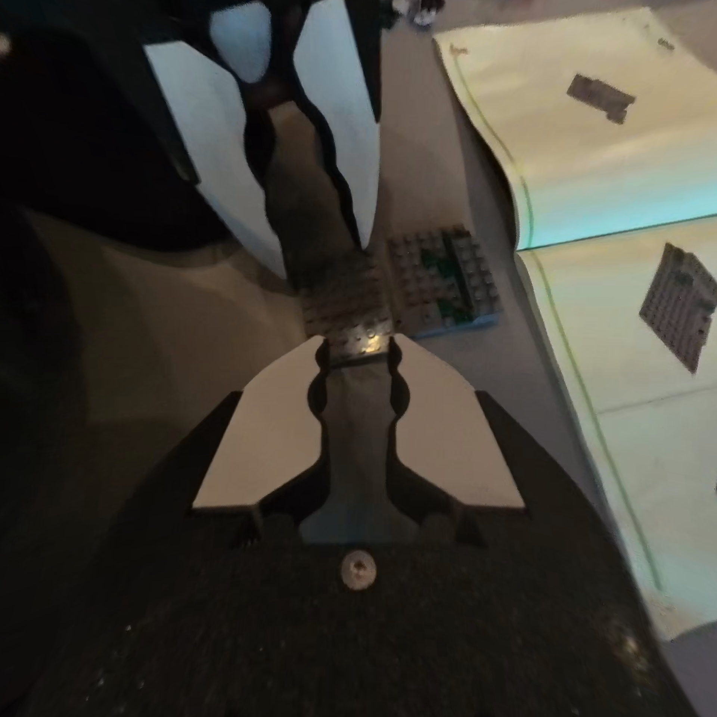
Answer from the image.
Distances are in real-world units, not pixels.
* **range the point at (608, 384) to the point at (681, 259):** 96 millimeters
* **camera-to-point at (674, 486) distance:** 151 millimeters
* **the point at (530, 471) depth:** 70 millimeters
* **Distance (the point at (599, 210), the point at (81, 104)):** 317 millimeters
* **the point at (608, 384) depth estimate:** 162 millimeters
